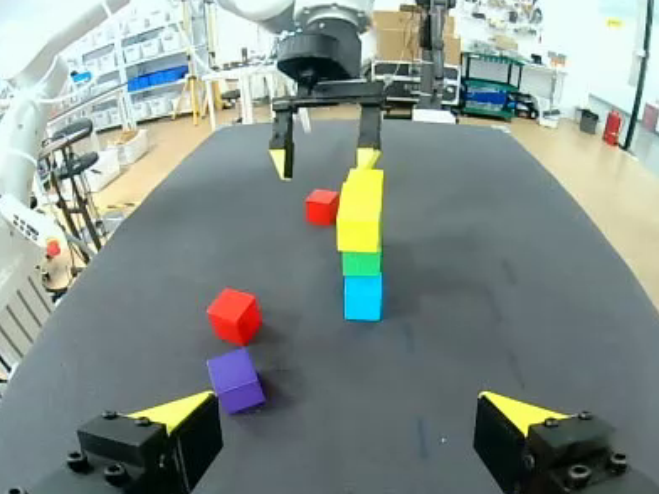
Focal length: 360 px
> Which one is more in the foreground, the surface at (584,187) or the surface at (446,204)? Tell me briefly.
It looks like the surface at (446,204) is nearer.
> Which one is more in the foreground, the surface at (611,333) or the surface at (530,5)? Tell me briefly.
It looks like the surface at (611,333) is nearer.
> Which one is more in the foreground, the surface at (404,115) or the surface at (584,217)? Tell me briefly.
It looks like the surface at (584,217) is nearer.
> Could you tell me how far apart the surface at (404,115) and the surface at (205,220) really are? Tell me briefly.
It's about 110.7 inches.
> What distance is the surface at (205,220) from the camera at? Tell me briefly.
Somewhere near 17.3 inches.
